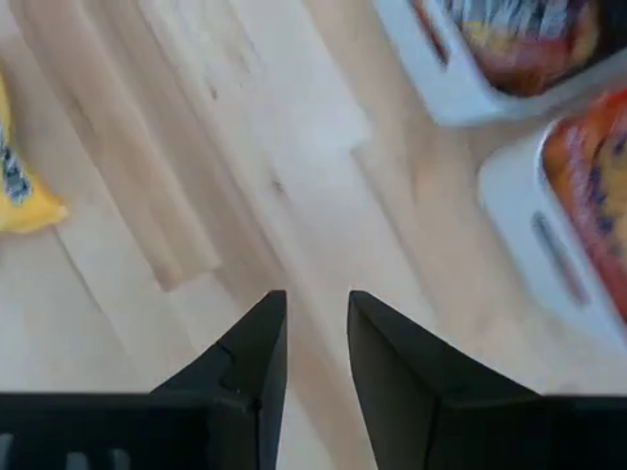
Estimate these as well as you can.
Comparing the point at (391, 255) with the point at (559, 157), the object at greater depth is the point at (391, 255).
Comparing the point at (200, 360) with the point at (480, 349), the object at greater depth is the point at (480, 349).
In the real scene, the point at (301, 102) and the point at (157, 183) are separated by 0.109 m, point to point.
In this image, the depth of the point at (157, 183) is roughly 0.275 m.
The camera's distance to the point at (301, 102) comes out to 0.278 m.
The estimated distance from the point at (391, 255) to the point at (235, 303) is 0.109 m.
